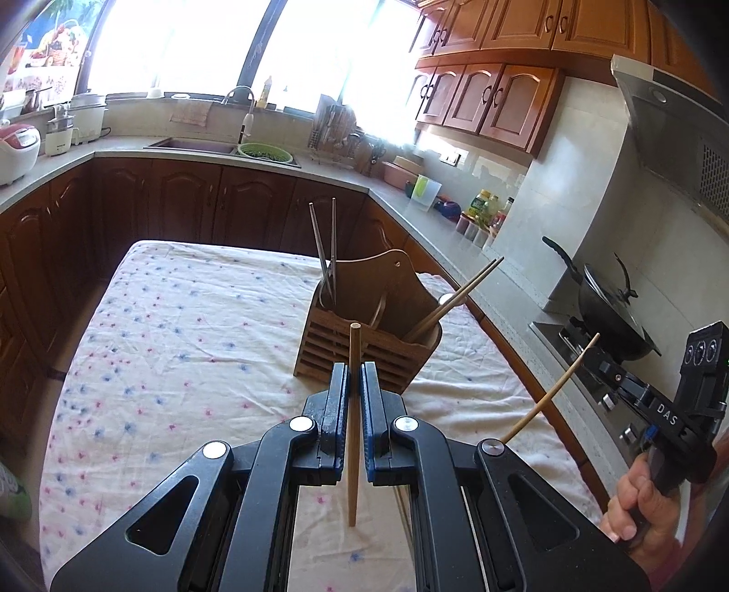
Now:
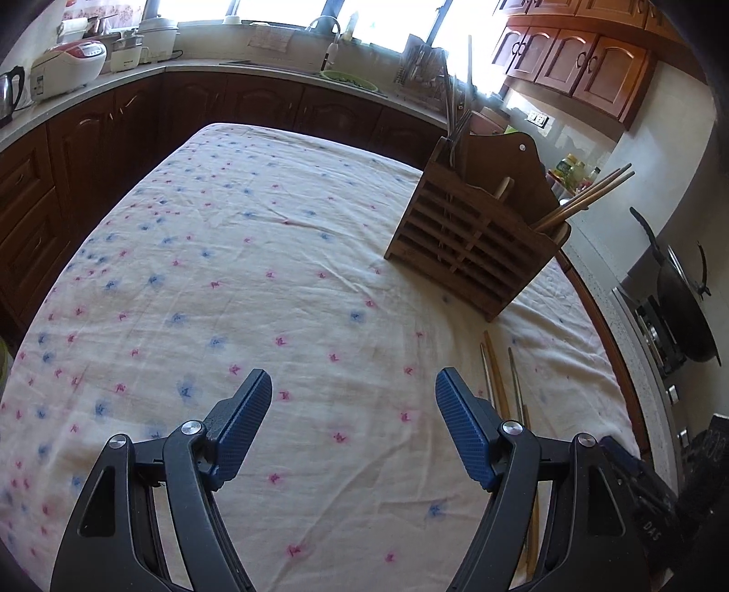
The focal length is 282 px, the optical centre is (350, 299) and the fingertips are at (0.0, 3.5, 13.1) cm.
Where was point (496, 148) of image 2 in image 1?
[373, 270]
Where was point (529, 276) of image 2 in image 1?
[412, 373]
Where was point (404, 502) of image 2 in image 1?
[331, 554]
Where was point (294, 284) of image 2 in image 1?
[227, 418]
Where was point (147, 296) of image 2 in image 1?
[128, 441]
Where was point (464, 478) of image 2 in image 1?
[375, 533]
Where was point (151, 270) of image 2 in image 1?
[124, 419]
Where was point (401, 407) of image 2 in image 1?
[317, 494]
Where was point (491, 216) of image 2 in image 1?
[368, 340]
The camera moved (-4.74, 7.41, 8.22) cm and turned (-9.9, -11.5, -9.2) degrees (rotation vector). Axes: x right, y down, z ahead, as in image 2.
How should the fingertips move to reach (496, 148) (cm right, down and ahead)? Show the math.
In image 1: (373, 270)
Lens distortion: too large to triangulate
Estimated depth ~ 23.0 cm
Right of the camera ~ 14.9 cm
Down from the camera ~ -15.4 cm
Offset = (right, down, depth) - fingertips = (14.9, -15.4, 23.0) - (0.0, 3.5, 13.1) = (14.9, -18.9, 9.9) cm
Is that point where the fingertips would close? no
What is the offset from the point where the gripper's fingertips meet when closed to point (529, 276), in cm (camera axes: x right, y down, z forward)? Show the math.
In image 1: (412, 373)
Lens distortion: too large to triangulate
Estimated depth ~ 23.4 cm
Right of the camera ~ 17.4 cm
Down from the camera ~ -2.2 cm
Offset = (right, down, depth) - fingertips = (17.4, -2.2, 23.4) - (0.0, 3.5, 13.1) = (17.4, -5.7, 10.3) cm
Is that point where the fingertips would close? no
